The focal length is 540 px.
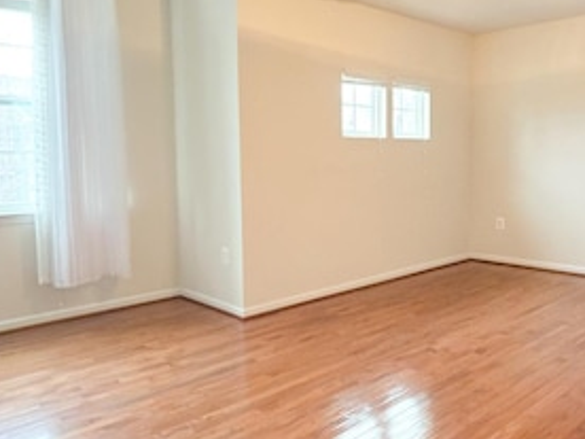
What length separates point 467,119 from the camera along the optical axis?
5.66 m

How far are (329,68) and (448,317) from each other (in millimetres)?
2162

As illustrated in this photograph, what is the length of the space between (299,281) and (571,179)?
2830 mm

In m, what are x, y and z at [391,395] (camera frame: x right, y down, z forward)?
(0.50, 0.87, 2.66)

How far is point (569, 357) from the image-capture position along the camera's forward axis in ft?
9.95

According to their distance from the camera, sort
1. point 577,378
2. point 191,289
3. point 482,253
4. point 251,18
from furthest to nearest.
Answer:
1. point 482,253
2. point 191,289
3. point 251,18
4. point 577,378

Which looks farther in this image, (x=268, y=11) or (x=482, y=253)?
(x=482, y=253)

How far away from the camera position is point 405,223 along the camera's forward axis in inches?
200

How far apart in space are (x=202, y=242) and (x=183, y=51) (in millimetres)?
1534

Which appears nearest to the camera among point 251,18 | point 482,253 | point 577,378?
point 577,378

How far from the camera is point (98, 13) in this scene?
3.90 meters

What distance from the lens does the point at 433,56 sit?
17.0 ft

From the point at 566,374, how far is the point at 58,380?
2.75 m

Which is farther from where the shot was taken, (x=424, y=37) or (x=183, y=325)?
(x=424, y=37)

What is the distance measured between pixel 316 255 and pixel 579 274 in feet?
8.56

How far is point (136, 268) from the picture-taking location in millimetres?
4438

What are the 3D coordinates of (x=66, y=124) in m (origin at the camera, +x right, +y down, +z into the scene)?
(-1.52, -0.67, 3.82)

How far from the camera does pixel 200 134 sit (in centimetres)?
427

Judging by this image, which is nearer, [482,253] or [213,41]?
[213,41]

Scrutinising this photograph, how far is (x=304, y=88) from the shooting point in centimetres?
417

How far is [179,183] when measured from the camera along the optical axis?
4573mm

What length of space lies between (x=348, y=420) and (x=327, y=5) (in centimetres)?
321

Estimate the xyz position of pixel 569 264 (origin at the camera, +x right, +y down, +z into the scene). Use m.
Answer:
(2.71, 0.42, 5.01)
